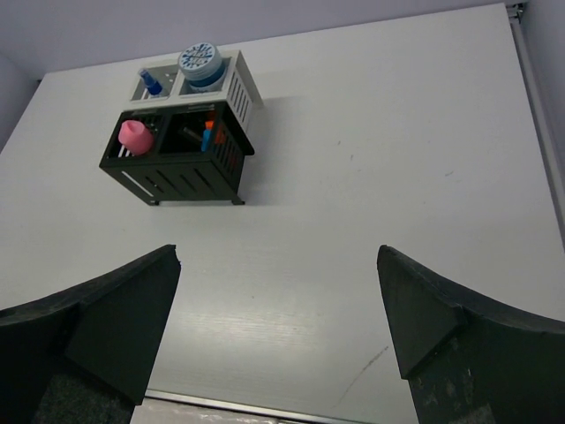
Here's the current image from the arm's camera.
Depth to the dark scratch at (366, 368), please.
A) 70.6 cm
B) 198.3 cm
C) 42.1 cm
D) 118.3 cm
C) 42.1 cm
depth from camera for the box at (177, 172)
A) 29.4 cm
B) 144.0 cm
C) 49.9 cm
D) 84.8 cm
C) 49.9 cm
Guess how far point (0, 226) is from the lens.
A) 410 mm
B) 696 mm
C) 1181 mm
B) 696 mm
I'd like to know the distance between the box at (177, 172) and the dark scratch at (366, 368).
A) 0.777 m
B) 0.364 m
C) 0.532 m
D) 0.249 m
B) 0.364 m
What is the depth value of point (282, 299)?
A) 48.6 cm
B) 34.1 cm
A) 48.6 cm
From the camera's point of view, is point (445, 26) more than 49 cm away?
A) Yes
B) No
A) Yes
